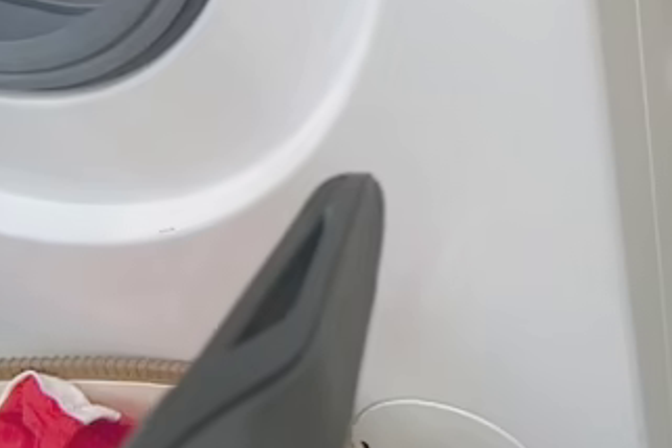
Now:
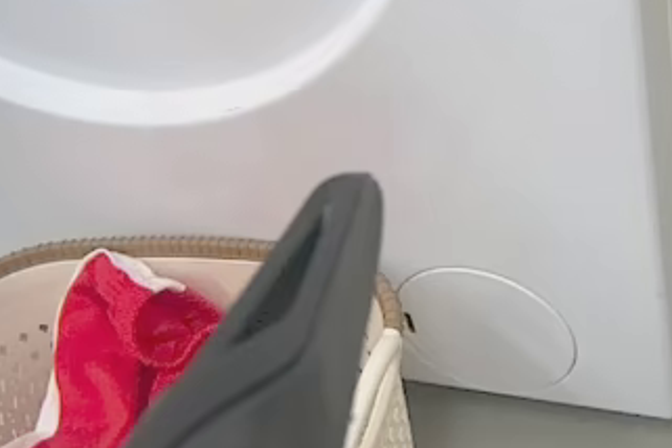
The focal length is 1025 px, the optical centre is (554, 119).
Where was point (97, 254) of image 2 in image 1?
[25, 376]
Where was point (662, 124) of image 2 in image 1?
[640, 257]
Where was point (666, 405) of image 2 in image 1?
out of view
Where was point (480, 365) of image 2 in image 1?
out of view
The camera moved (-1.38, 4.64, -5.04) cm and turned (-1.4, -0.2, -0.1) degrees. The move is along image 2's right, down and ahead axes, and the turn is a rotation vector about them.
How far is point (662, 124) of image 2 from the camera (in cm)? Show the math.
In image 1: (640, 257)
Lens distortion: small
Without the rotation = (640, 257) rotated by (1.4, 0.2, 0.1) degrees = (643, 232)
Shift in y = 232 - 124 = 108 px
Pixels from centre = 232 - 119 = 113 px
Depth = (focal length * move down - pixels from centre * move ahead) / shift = (1025 * 4.64 - 113 * (-5.04)) / 108 = (4756 - (-569.52)) / 108 = 5325.52 / 108 = 49.3 cm
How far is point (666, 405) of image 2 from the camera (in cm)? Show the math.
In image 1: out of view, so can't triangulate
Estimated depth ≈ 59.4 cm
